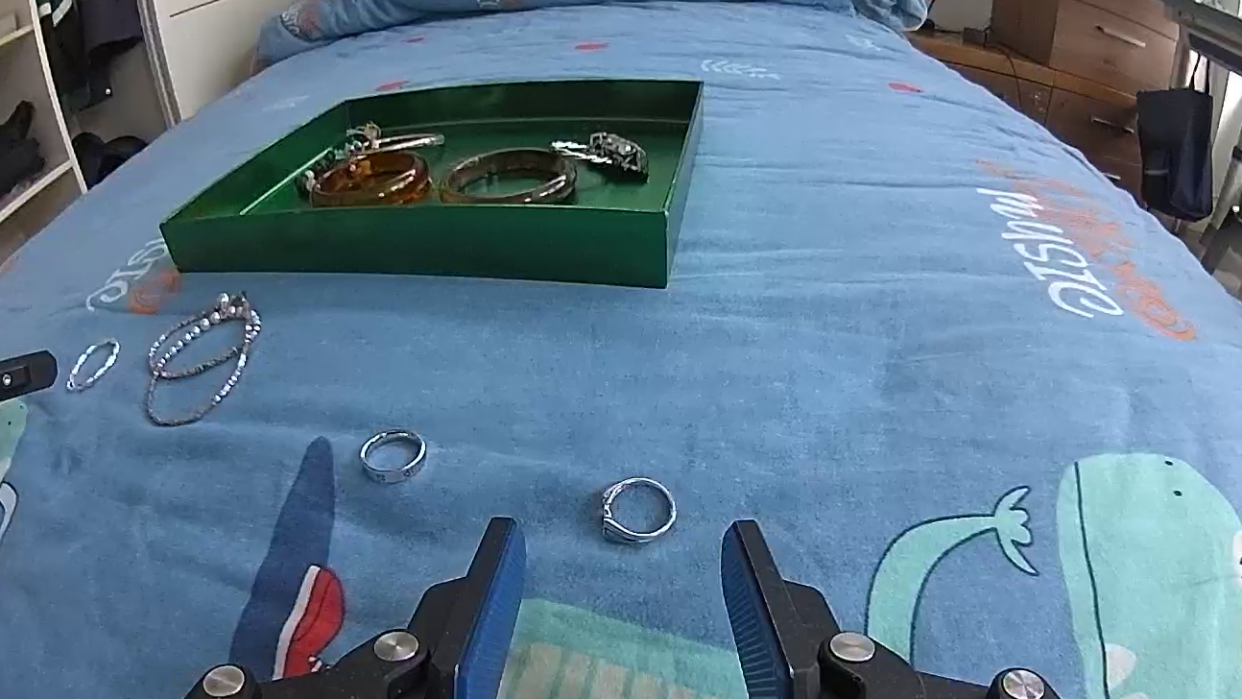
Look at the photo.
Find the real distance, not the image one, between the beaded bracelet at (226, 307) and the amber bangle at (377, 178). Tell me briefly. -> About 0.14m, straight-line.
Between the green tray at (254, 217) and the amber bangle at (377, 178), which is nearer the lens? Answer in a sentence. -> I'd say the green tray.
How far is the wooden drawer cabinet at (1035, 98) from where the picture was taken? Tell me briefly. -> Looks like 1.15m.
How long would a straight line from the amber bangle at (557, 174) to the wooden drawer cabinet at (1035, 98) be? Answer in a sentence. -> I'd say 1.53m.
